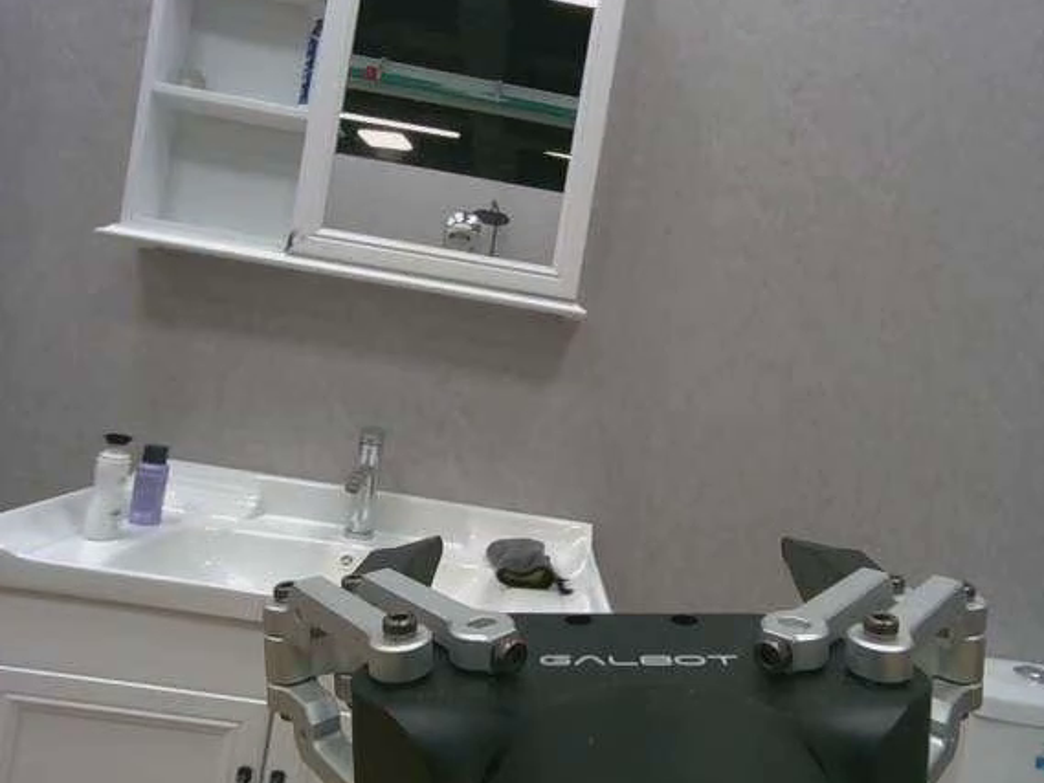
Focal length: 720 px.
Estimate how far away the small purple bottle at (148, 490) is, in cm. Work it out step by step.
Physical span ≈ 12.0 cm
Edges: (143, 526), (156, 444)
Apparent span = √((156 - 143)² + (526 - 444)²) = 83 px
Depth = focal length · physical span / apparent span = 720 · 12.0 / 83 = 104.1 cm
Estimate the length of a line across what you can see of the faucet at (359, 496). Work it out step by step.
Physical span ≈ 18.7 cm
Edges: (355, 538), (368, 427)
Apparent span = √((368 - 355)² + (538 - 427)²) = 112 px
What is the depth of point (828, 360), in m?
1.26
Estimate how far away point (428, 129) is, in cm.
114.0
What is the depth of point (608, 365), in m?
1.25
